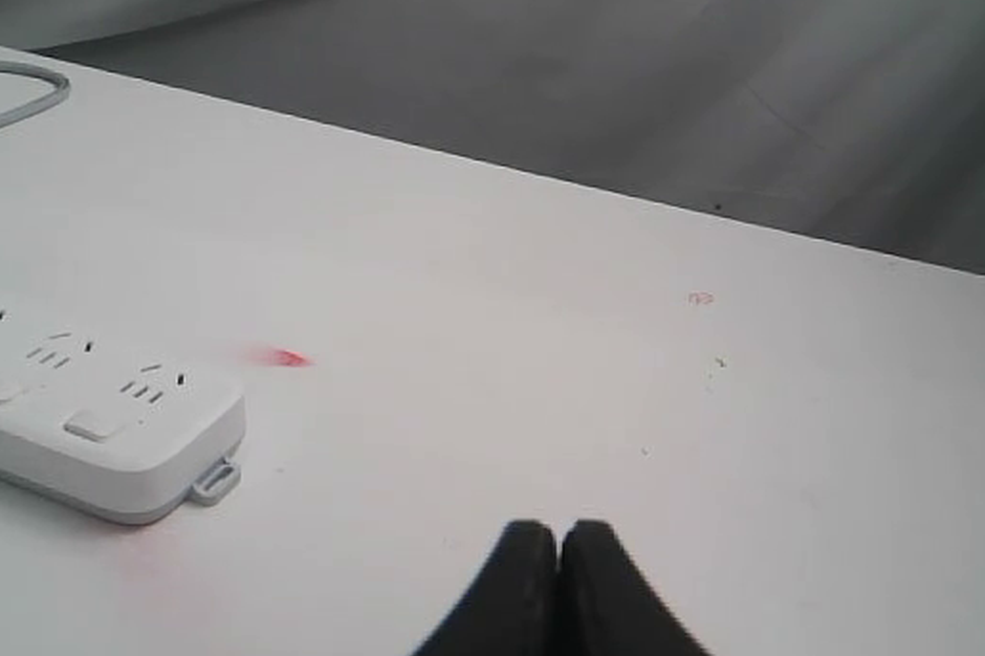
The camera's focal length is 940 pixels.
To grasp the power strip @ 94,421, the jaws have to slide left.
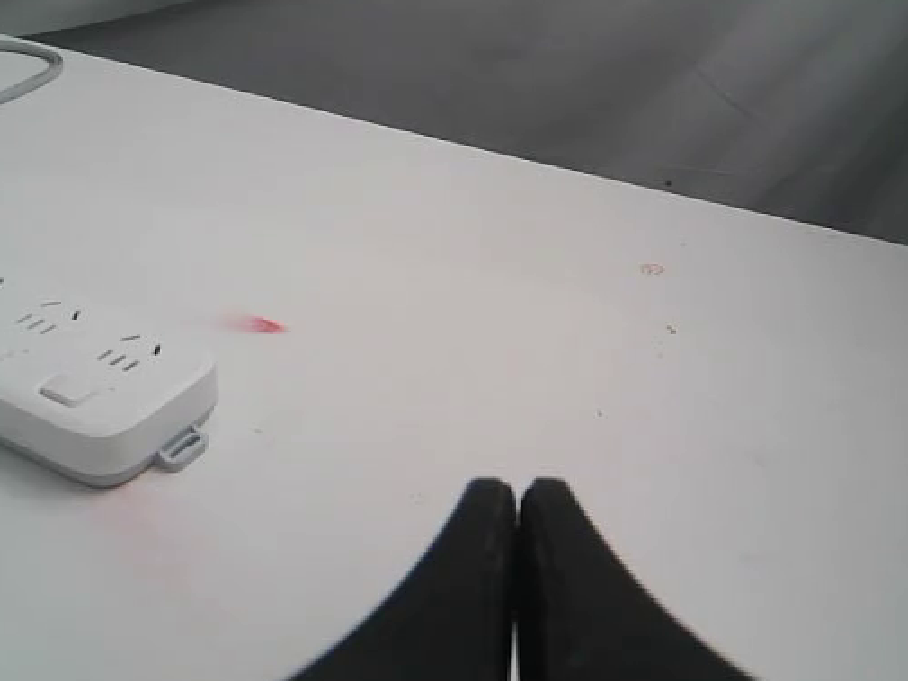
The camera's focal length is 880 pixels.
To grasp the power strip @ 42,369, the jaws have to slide left.
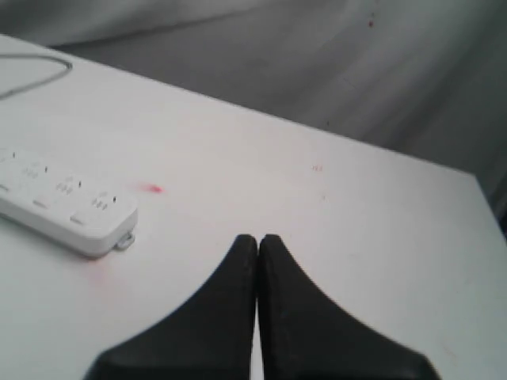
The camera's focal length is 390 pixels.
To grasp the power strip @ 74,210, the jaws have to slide left.
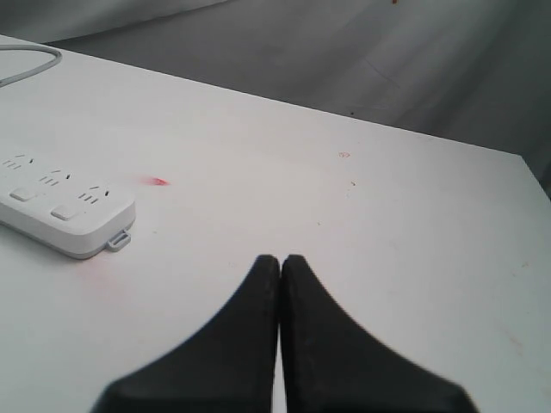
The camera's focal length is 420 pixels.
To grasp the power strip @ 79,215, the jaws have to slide left.
